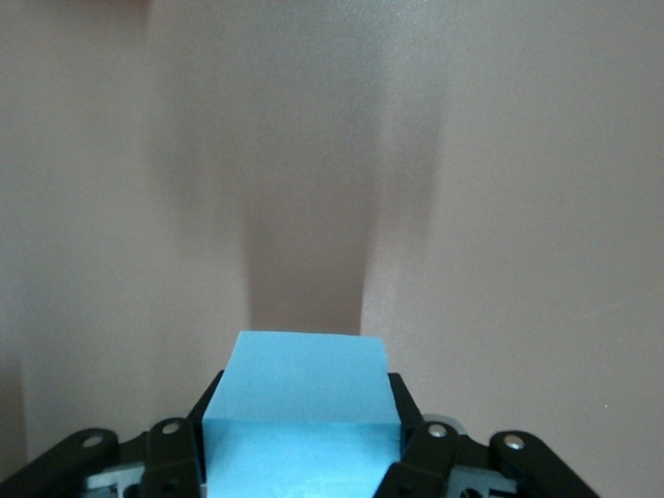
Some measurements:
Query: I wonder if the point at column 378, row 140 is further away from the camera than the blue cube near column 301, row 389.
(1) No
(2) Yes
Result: 2
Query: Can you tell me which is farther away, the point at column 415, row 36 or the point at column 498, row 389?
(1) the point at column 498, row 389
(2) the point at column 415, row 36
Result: 1
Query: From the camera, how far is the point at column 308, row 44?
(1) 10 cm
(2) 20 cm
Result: 2
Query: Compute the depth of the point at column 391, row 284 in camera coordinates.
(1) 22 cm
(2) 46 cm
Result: 1
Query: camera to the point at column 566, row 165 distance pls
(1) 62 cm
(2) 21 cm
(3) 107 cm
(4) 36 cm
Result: 2
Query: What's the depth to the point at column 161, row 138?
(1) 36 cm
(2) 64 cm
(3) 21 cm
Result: 3
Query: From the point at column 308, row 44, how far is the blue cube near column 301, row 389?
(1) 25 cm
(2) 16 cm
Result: 2
